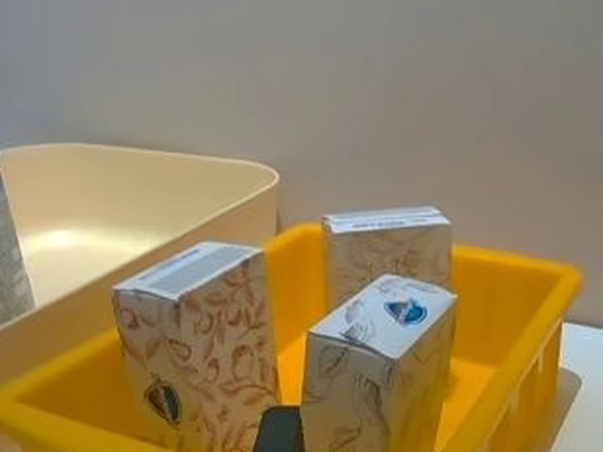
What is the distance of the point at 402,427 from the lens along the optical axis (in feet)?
0.898

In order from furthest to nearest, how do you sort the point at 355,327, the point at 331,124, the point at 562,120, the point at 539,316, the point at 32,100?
the point at 32,100
the point at 331,124
the point at 562,120
the point at 539,316
the point at 355,327

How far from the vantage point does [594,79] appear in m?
0.449

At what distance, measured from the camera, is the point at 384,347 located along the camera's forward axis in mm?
261

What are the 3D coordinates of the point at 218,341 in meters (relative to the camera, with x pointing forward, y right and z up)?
(0.330, -0.034, -0.049)

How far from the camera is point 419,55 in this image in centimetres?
50.4

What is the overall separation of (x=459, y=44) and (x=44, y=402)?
322 millimetres

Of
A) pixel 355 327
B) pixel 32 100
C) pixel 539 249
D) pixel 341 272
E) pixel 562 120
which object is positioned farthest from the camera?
pixel 32 100

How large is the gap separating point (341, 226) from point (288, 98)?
20.9 cm

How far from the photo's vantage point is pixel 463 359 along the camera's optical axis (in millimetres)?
446

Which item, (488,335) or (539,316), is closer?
(539,316)

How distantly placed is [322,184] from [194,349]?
276mm

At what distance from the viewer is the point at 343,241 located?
37.5 cm

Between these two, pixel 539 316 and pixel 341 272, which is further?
pixel 341 272

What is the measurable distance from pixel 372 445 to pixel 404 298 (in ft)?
0.185

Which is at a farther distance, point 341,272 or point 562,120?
point 562,120

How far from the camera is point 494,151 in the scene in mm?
496

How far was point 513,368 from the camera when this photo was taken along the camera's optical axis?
304mm

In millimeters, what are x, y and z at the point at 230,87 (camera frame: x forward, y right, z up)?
(589, -50, 102)

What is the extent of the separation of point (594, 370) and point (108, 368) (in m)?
0.276

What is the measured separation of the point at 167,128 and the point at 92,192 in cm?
8.9

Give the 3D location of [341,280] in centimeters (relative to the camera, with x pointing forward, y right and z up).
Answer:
(38.2, 2.0, -2.7)

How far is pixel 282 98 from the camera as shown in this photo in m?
0.569
